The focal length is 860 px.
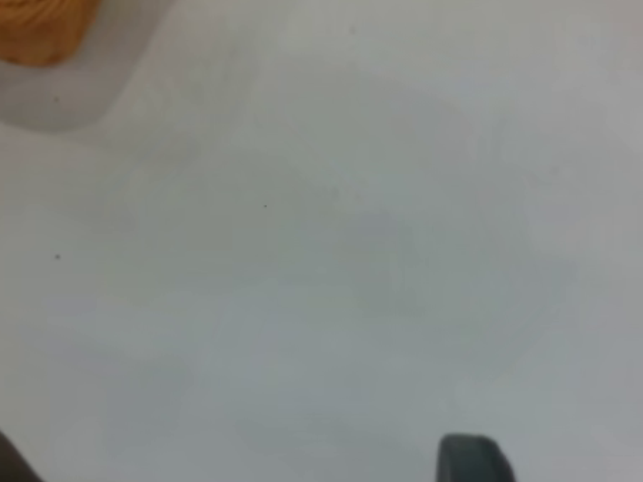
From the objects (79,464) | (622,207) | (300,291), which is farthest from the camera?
(622,207)

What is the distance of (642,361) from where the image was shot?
1.464ft

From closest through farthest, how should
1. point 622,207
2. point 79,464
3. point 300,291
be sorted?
point 79,464
point 300,291
point 622,207

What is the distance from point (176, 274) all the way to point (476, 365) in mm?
157

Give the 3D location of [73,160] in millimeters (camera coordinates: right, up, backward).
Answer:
(-129, 42, -450)

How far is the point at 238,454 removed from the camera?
40.2 centimetres

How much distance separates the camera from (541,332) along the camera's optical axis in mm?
445

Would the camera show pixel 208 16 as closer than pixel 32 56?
No

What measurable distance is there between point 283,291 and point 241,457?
85 mm

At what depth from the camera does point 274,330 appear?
1.402 ft

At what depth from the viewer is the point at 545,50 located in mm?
513

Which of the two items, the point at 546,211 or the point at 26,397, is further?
the point at 546,211

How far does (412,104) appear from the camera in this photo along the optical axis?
489 millimetres

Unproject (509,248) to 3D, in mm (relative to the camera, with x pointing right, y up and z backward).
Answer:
(98, -4, -461)

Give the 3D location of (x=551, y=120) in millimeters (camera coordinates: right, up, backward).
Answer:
(127, 66, -496)

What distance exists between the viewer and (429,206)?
46.5 cm

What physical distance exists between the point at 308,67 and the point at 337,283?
12.9cm

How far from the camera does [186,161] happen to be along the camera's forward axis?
457 mm

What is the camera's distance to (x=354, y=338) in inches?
16.97

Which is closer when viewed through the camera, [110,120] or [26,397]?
[26,397]

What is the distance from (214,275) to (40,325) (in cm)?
8.8

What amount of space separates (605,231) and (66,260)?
28.1cm

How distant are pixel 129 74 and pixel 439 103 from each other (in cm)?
17.2
